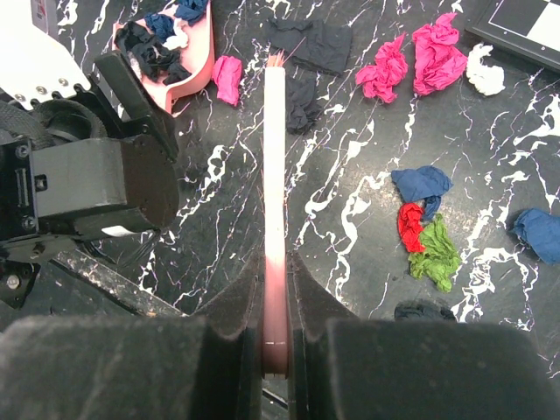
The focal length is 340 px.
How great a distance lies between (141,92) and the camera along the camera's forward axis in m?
0.272

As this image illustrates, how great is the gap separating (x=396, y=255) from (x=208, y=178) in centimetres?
23.0

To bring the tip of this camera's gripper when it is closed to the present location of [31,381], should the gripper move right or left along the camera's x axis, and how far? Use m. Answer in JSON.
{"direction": "left", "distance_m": 0.021}

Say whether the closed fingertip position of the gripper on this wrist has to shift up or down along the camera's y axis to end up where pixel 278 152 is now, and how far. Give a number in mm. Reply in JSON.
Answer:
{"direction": "up", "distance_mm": 41}

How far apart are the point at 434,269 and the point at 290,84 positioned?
0.247m

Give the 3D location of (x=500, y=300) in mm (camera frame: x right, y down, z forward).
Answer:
(212, 84, 326)

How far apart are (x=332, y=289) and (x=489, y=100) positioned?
0.248 metres

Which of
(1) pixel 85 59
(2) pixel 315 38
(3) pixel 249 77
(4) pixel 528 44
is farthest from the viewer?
(1) pixel 85 59

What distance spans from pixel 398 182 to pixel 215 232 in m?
0.211

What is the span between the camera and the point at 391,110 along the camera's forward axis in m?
0.360

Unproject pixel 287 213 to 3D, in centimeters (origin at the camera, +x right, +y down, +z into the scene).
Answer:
(0.8, 0.0, 38.4)

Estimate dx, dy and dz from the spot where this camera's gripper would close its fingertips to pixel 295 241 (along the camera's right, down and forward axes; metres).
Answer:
(0.018, 0.012, 0.231)

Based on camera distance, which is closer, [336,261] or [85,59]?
[336,261]

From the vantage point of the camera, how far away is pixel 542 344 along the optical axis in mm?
316

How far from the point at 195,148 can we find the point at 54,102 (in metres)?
0.191

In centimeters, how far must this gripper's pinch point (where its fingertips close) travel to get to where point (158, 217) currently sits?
8.3

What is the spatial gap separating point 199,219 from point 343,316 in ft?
1.148

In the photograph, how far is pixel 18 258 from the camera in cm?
21.1

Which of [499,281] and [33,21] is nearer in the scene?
[33,21]

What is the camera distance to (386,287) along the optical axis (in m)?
0.354

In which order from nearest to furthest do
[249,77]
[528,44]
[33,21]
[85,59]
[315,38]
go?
[33,21]
[528,44]
[315,38]
[249,77]
[85,59]

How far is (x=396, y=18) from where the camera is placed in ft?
1.193

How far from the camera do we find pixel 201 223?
0.410 m

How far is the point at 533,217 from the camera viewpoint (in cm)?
30.7

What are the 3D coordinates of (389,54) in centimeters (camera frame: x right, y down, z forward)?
(11.2, -16.3, 35.0)

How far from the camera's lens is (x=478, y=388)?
0.031 meters
